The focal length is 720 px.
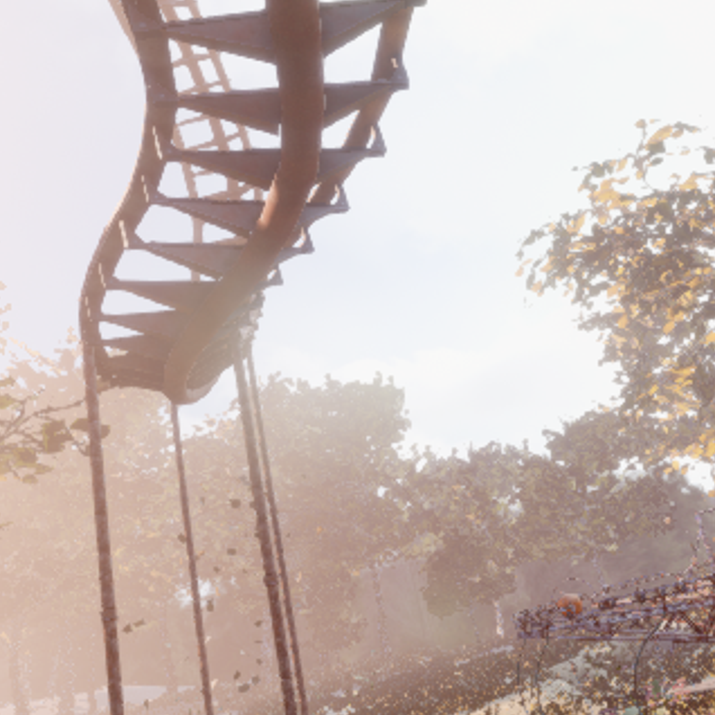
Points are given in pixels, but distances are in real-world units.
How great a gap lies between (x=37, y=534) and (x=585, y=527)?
1805 inches

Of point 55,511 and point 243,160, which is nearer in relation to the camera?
point 243,160

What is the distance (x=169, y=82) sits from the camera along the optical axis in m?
6.63

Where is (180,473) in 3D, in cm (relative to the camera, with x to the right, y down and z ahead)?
(-424, 291, 1880)

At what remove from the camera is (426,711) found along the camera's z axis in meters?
28.0

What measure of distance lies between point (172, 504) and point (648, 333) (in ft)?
160

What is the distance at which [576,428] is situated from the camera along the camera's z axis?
7041 centimetres

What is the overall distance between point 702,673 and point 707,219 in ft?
74.2

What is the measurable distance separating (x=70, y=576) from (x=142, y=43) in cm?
6125

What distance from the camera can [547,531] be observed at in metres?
66.3

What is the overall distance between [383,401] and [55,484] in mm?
29127

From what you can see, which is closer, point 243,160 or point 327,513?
point 243,160

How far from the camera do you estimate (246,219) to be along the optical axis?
7934mm

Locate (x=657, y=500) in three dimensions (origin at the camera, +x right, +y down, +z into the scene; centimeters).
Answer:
(2925, 1391, 6618)

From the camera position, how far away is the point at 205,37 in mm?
5579

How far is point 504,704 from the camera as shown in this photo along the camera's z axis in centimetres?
2609

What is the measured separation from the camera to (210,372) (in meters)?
14.4

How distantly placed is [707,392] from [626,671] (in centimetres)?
1975

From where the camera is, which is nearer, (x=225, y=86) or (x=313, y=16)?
(x=313, y=16)

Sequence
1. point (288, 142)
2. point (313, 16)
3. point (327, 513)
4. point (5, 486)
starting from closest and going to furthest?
point (313, 16) < point (288, 142) < point (5, 486) < point (327, 513)

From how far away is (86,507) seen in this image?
62208mm

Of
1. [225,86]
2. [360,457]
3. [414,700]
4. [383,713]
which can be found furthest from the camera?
[360,457]

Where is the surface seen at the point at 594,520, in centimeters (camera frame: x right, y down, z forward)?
(2240, 1531, 6472)
